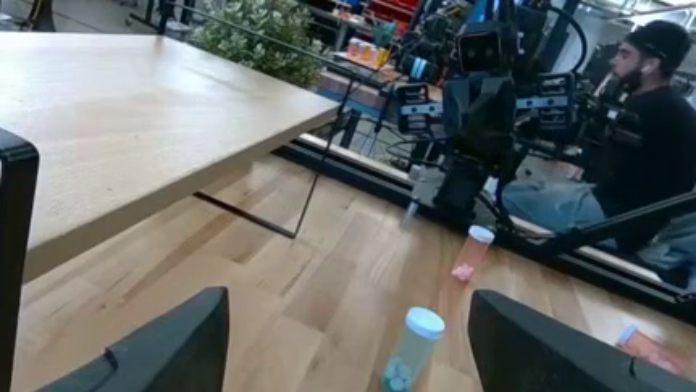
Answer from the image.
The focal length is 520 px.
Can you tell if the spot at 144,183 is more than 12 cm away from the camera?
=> Yes
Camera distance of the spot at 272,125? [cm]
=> I'd estimate 34.4 cm.
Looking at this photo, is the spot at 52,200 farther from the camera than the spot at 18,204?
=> Yes
